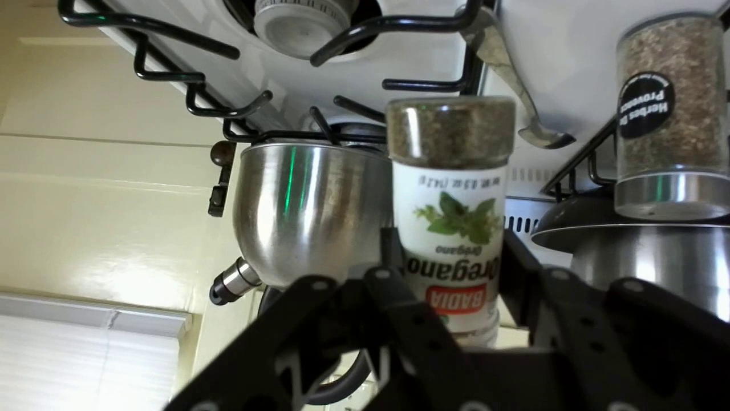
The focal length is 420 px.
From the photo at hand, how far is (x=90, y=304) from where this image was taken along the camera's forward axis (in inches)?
36.43

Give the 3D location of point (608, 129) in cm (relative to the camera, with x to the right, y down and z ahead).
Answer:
(17.8, -5.8, 31.2)

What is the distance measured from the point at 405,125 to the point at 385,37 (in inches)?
6.64

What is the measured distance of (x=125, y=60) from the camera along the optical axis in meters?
1.115

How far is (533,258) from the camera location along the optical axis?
0.139 m

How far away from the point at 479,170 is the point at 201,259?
2.994 feet

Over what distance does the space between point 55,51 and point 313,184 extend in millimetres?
1233

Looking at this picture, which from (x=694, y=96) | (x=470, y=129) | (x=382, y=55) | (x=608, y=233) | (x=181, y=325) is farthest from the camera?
(x=181, y=325)

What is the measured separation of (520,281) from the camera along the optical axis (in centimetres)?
13.6

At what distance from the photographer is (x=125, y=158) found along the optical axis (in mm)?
1046

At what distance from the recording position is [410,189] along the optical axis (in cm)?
13.8

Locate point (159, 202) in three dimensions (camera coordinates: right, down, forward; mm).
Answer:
(-496, -12, 998)

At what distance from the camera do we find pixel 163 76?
10.87 inches

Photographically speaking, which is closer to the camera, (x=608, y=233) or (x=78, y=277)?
(x=608, y=233)

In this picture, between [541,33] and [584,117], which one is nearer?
[541,33]

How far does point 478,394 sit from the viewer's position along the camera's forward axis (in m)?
0.073

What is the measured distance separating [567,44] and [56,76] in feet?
4.471

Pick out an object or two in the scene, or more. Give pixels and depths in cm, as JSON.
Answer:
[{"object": "spoon-like utensil", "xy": [505, 62], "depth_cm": 25.0}, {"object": "white-labelled oregano bottle", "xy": [450, 211], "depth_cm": 13.3}]
